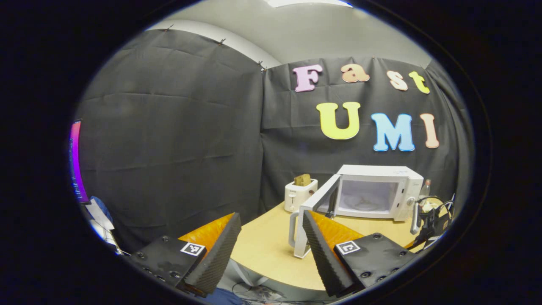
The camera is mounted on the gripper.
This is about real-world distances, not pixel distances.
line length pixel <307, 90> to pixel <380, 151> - 86.2 cm.
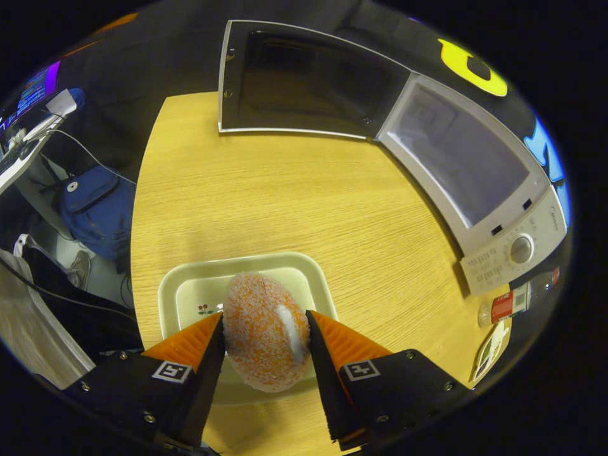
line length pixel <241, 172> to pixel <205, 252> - 13.3 cm.
